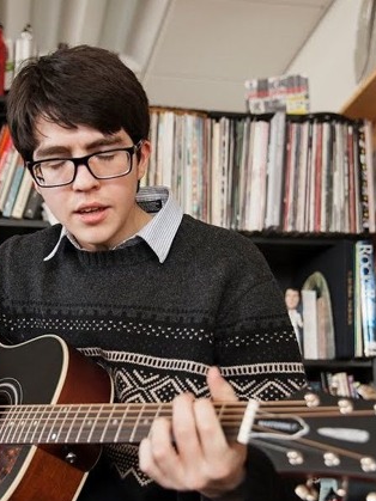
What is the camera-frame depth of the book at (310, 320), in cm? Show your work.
Edge pixels: (309, 289), (311, 359)
Actual size across the view ~ 19.1 cm
Apparent size = sqrt((311 - 309)**2 + (359 - 289)**2) = 70 px
Focal length ~ 780 px
Depth = focal length * actual size / apparent size = 780 * 19.1 / 70 = 212.8 cm
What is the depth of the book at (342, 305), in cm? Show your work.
Edge pixels: (336, 238), (335, 359)
Actual size across the view ~ 32.1 cm
Apparent size = sqrt((336 - 335)**2 + (359 - 238)**2) = 121 px
Depth = focal length * actual size / apparent size = 780 * 32.1 / 121 = 206.9 cm
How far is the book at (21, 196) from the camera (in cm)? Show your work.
Edge pixels: (28, 170), (13, 217)
Actual size across the view ~ 13.6 cm
Apparent size = sqrt((28 - 13)**2 + (217 - 170)**2) = 49 px
Depth = focal length * actual size / apparent size = 780 * 13.6 / 49 = 216.5 cm
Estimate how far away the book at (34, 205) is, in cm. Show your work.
Edge pixels: (33, 186), (30, 219)
Actual size across the view ~ 9.0 cm
Apparent size = sqrt((33 - 30)**2 + (219 - 186)**2) = 33 px
Depth = focal length * actual size / apparent size = 780 * 9.0 / 33 = 212.7 cm
